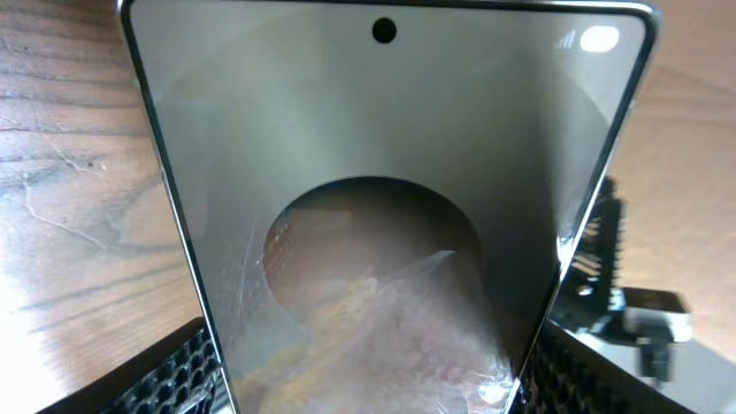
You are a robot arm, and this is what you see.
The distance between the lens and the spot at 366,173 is 7 cm.
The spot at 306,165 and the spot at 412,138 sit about 2 cm from each other.
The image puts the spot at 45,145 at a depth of 13 cm.
